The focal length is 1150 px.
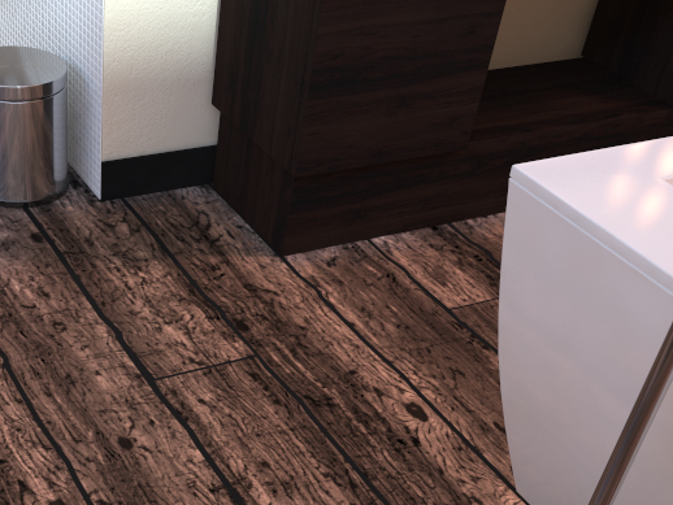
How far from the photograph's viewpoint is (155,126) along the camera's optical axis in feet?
8.04

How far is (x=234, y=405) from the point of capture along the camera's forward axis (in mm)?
1942

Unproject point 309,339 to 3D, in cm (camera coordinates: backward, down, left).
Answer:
(-214, 16, 5)

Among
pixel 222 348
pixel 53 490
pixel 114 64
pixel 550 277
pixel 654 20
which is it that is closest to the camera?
pixel 550 277

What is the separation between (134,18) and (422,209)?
2.38 ft

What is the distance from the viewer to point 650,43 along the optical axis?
2.80 meters

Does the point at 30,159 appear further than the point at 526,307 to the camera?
Yes

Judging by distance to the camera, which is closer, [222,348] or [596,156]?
[596,156]

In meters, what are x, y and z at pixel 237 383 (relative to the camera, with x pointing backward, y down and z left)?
(-2.00, 0.23, 0.17)

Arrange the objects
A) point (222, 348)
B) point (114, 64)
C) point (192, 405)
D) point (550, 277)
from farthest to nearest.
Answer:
1. point (114, 64)
2. point (222, 348)
3. point (192, 405)
4. point (550, 277)

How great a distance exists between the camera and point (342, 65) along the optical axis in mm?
2133

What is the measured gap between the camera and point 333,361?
209 cm

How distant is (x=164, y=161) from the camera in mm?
2503

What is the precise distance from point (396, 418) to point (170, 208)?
792mm

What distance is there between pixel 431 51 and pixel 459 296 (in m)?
0.48

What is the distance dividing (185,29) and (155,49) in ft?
0.24

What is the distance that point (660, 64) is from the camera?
2.79m

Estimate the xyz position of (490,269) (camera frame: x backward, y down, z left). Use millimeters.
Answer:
(-2440, 37, -319)

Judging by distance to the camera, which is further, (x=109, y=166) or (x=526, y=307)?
(x=109, y=166)

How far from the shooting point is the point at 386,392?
6.66 feet

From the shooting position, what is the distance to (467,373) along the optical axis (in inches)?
83.2

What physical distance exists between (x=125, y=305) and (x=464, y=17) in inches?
32.9

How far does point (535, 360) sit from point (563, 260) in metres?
0.19
